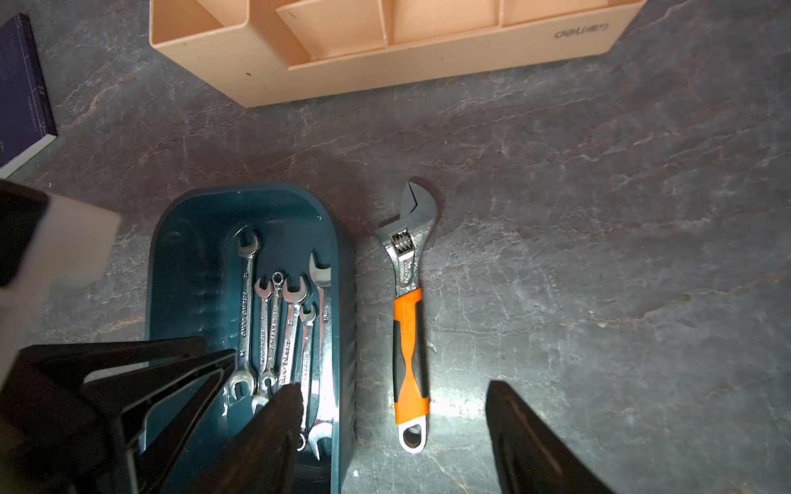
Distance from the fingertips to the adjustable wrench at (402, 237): 149 millimetres.
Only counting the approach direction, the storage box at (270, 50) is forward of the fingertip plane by 182 millimetres.
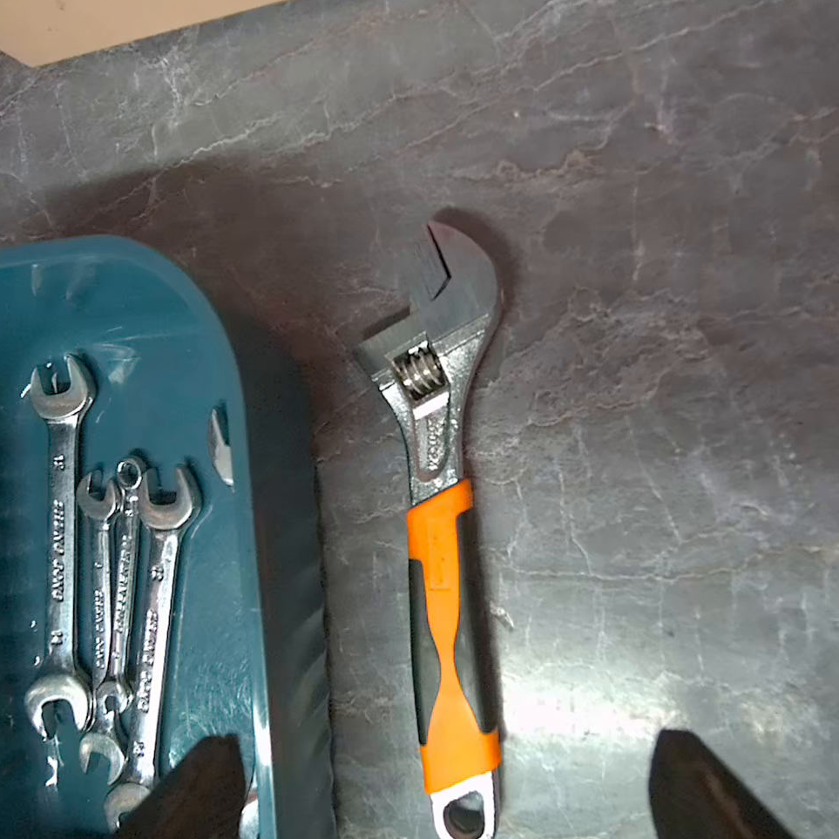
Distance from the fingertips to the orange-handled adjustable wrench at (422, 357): 131 millimetres.
